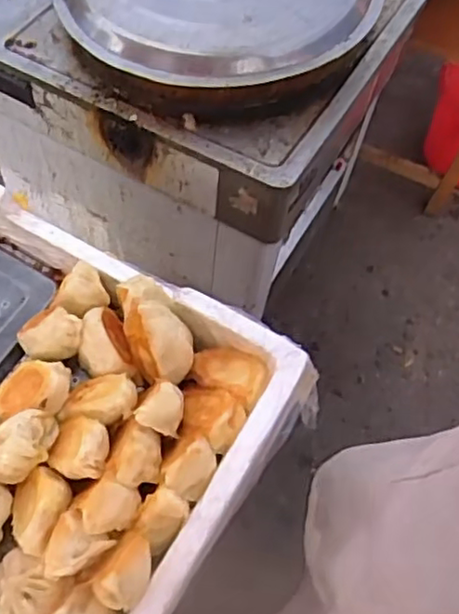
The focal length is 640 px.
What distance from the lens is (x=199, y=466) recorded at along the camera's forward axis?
63.5 centimetres

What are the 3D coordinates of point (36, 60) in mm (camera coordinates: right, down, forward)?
(-352, -452, 1107)

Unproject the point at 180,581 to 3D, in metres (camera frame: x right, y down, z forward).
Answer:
(-0.047, 0.245, 0.595)

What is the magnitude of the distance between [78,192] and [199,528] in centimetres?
89.5

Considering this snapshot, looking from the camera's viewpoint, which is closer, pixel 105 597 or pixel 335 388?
pixel 105 597

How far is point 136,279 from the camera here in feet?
2.408

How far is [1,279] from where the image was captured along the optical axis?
2.652 feet

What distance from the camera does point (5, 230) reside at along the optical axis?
0.841 metres

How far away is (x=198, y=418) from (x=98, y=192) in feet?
2.362

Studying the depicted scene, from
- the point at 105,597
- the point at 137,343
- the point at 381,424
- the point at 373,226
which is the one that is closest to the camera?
the point at 105,597

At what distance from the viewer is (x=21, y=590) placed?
597mm

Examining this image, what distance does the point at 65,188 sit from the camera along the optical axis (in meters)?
1.351

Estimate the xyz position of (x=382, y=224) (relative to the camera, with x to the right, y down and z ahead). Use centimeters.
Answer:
(41.6, -23.6, 186.2)

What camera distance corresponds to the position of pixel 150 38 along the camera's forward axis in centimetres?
99.4

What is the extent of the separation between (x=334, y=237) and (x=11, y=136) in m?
0.894

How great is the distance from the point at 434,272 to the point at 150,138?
101.8cm

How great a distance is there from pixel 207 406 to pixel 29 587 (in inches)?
9.77

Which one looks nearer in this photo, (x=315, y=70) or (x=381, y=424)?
(x=315, y=70)

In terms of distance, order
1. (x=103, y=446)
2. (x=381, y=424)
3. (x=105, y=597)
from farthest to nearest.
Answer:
1. (x=381, y=424)
2. (x=103, y=446)
3. (x=105, y=597)

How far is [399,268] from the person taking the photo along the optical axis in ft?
5.756

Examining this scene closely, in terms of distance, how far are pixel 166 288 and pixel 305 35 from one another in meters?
0.533

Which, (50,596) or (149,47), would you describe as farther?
(149,47)

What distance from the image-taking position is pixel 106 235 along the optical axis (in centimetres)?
145.6
